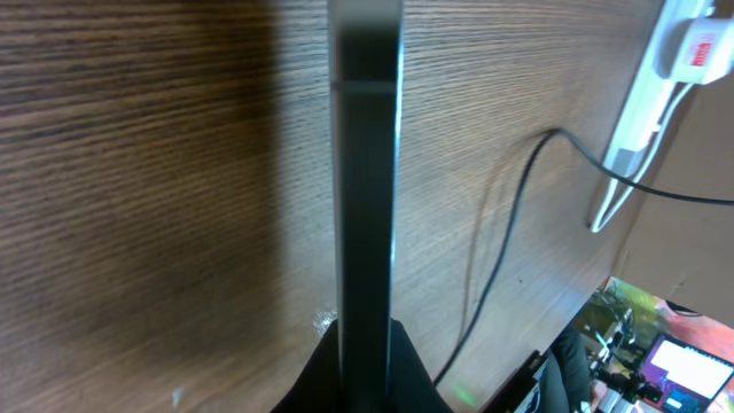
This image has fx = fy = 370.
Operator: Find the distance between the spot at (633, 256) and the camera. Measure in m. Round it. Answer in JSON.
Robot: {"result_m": 0.79}
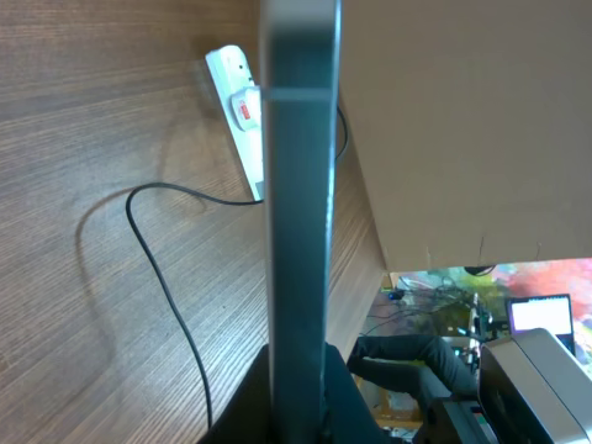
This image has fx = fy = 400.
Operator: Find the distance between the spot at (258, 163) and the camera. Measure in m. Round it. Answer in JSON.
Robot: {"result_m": 0.54}
